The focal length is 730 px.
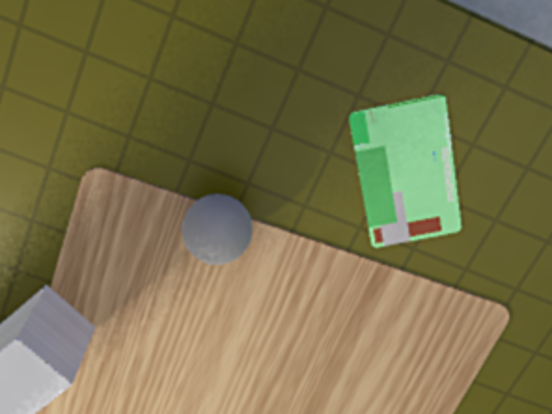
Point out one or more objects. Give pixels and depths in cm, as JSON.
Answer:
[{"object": "ball", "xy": [217, 230], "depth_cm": 39.1}, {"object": "block", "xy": [13, 370], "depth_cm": 40.3}, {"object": "card", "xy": [407, 170], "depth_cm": 41.9}]

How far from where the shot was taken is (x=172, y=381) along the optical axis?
0.48m

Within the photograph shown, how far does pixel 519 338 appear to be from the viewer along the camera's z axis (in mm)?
467

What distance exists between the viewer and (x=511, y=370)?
0.48 meters

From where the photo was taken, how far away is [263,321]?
459 millimetres

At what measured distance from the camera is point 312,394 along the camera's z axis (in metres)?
0.48
